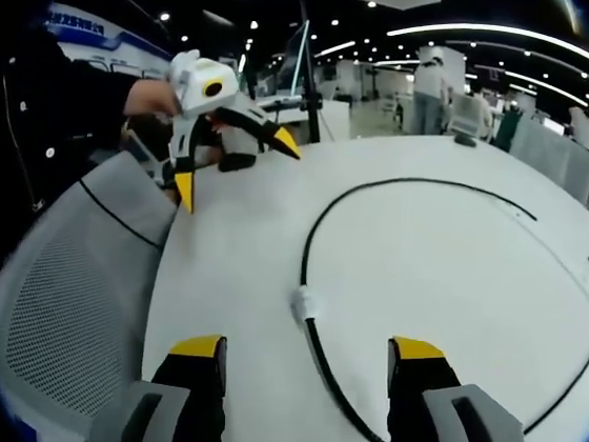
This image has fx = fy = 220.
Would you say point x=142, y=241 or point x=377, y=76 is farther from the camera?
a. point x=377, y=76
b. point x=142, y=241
a. point x=377, y=76
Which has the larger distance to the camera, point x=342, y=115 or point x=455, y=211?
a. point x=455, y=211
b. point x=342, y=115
b. point x=342, y=115
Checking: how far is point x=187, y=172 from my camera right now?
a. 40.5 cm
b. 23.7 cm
b. 23.7 cm
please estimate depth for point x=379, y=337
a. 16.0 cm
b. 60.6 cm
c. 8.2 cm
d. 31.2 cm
a. 16.0 cm
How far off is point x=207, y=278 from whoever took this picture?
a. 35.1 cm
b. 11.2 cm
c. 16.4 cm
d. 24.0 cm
d. 24.0 cm
